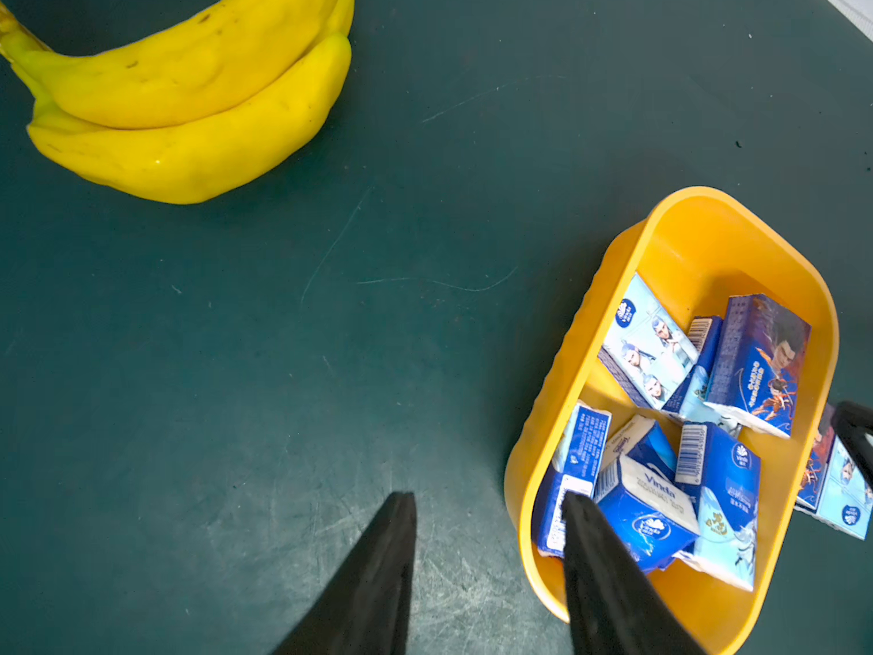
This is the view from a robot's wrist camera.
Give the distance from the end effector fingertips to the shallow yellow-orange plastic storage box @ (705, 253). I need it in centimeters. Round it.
26
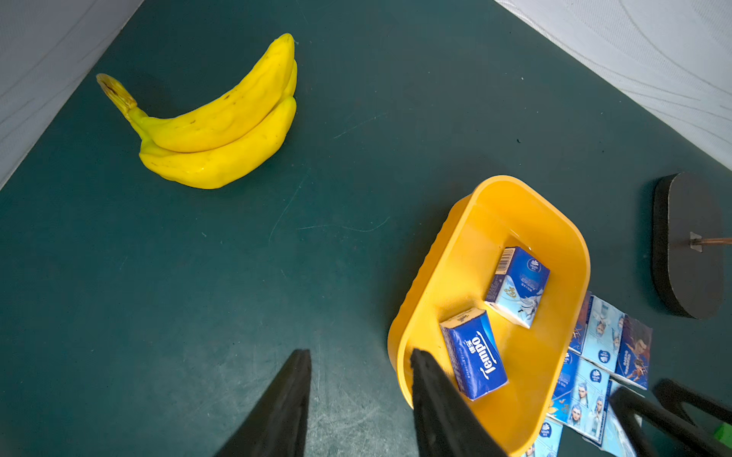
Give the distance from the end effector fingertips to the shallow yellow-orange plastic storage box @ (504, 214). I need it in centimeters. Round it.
30
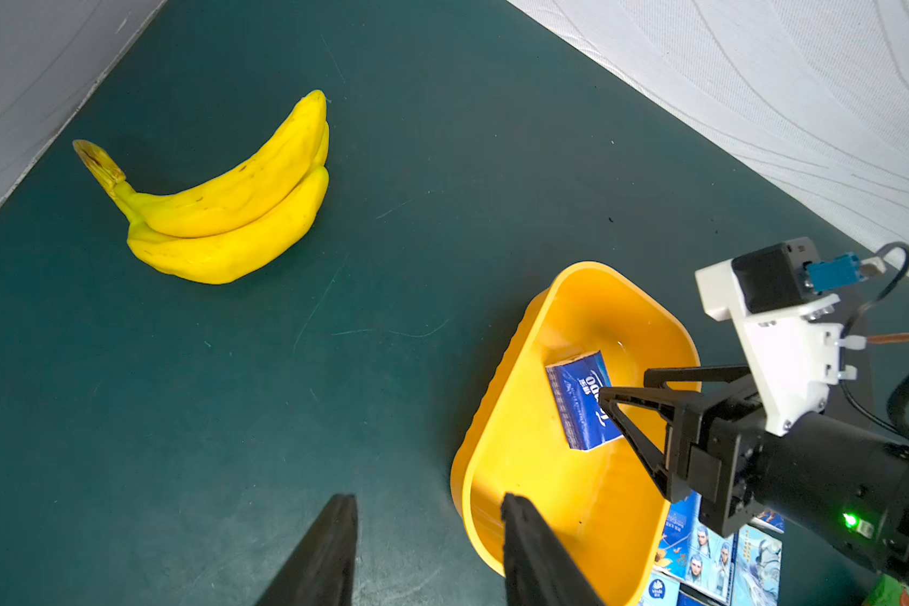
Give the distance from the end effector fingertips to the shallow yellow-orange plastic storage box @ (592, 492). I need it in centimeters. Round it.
30
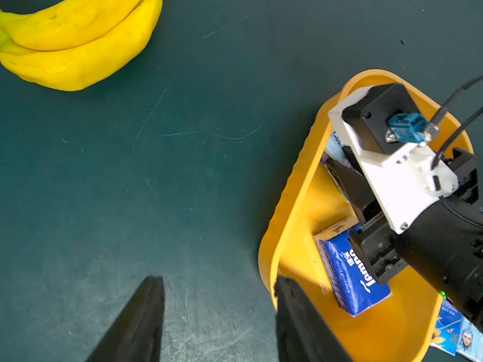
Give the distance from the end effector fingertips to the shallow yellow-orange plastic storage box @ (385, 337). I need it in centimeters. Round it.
27
